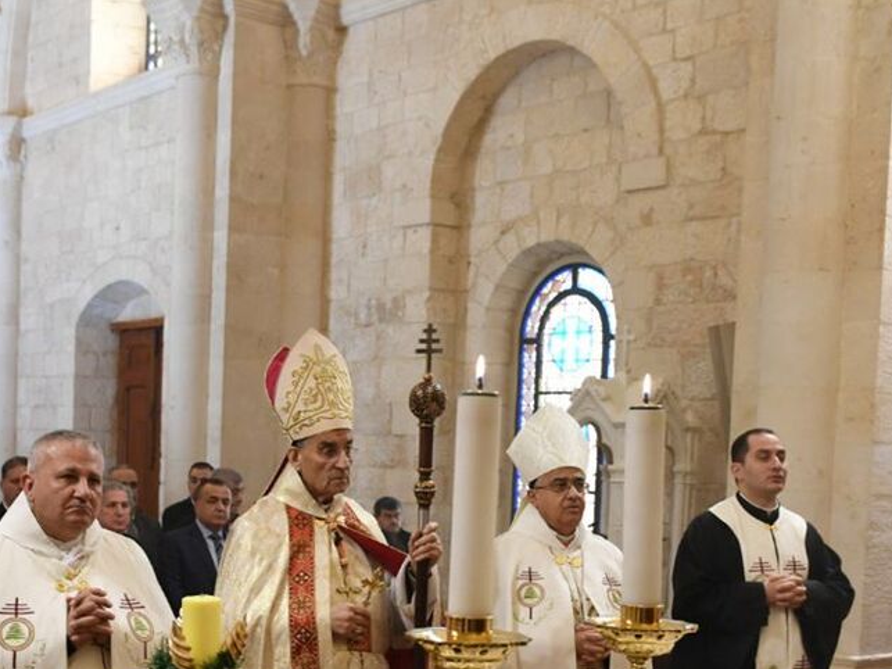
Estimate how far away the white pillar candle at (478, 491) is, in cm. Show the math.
Edges: (481, 356), (470, 620)
Real size: about 29.9 cm
Size in the image = sqrt((481 - 470)^2 + (620 - 356)^2) = 264 px
Focal length: about 1300 px
Distance = focal length * real size / size in the image = 1300 * 29.9 / 264 = 147.2 cm
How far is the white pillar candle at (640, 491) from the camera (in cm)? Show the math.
Edges: (645, 375), (642, 607)
Real size: about 29.2 cm
Size in the image = sqrt((645 - 642)^2 + (607 - 375)^2) = 232 px
Distance = focal length * real size / size in the image = 1300 * 29.2 / 232 = 163.6 cm
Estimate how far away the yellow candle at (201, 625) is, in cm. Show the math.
Edges: (198, 595), (203, 663)
Real size: about 11.3 cm
Size in the image = sqrt((203 - 198)^2 + (663 - 595)^2) = 68 px
Distance = focal length * real size / size in the image = 1300 * 11.3 / 68 = 216.0 cm
